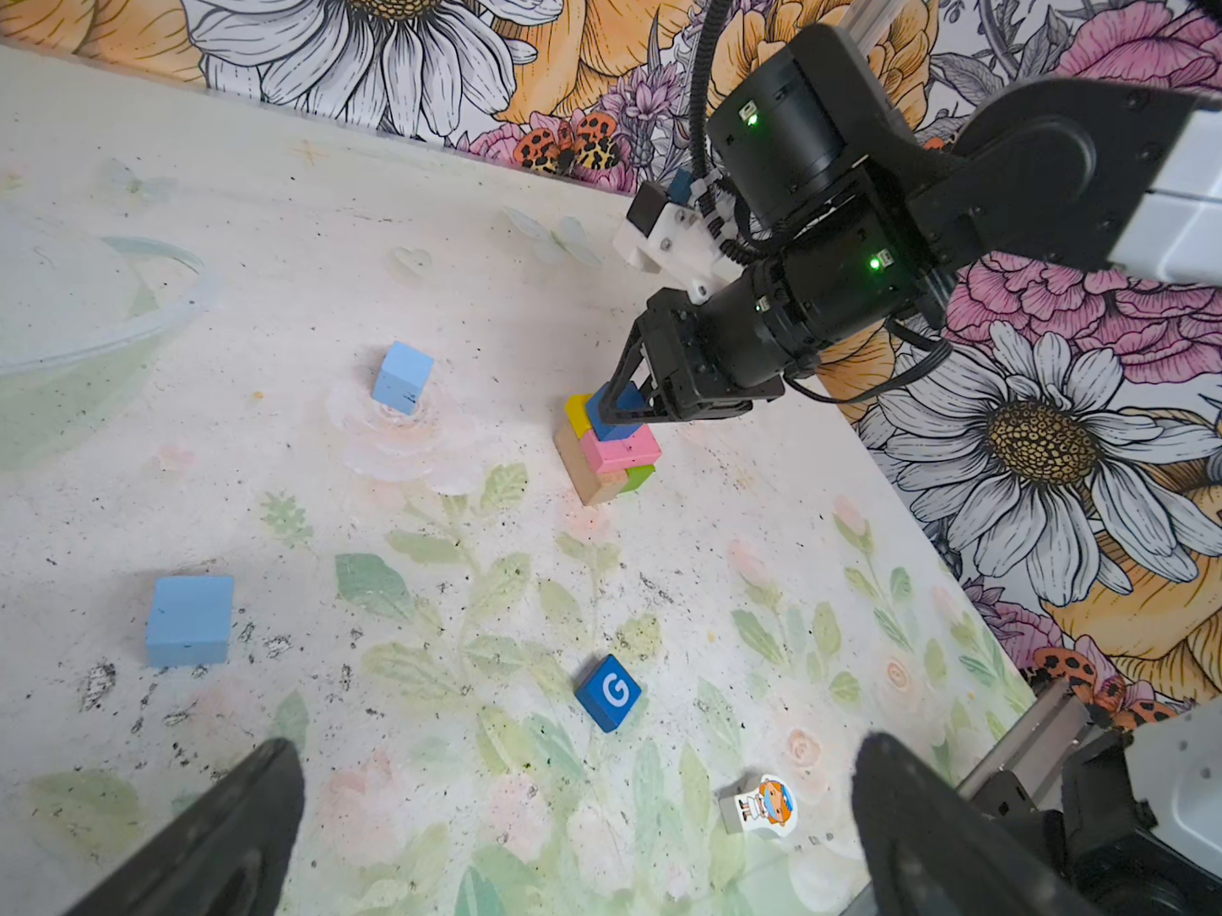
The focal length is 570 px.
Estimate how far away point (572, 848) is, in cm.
30.2
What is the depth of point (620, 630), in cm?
39.0
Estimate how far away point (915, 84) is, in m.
0.705
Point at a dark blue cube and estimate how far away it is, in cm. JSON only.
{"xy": [611, 690], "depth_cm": 34.6}
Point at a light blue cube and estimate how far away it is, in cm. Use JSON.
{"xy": [188, 626], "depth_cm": 25.0}
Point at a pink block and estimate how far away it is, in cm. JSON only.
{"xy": [621, 454], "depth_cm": 42.2}
